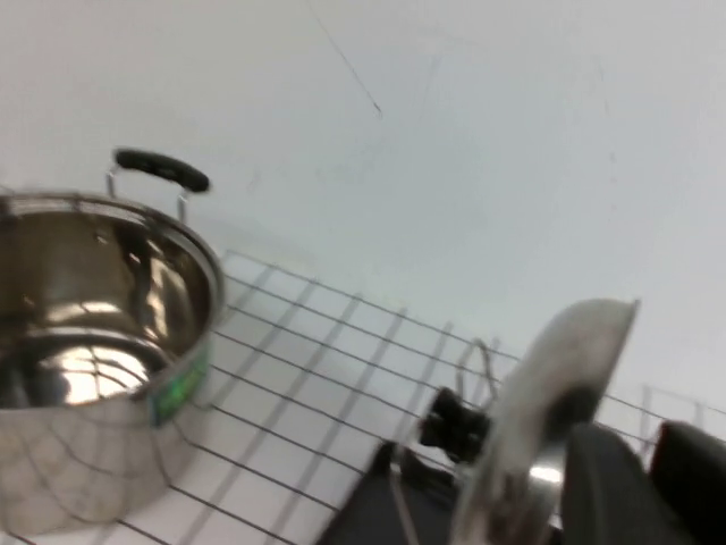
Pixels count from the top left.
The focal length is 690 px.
Q1. Is pixel x=626, y=526 nearer the camera than the rack at x=381, y=511, or is it the reverse?
A1. pixel x=626, y=526

Q2. How much distance separates the camera from pixel x=380, y=240?
A2. about 649 millimetres

Q3. Taking 200 millimetres as the threshold, is the lid at x=556, y=375 beyond it from the camera? (Y/N)
A3. Y

Q4. How far is pixel x=677, y=160 from where the picture was taken?
A4. about 515 millimetres

Q5. Where along the depth axis is pixel x=195, y=410, counting from the camera?
A5. about 470 millimetres

Q6. Along the viewing direction, how far away is pixel x=587, y=189?
A6. about 548 millimetres

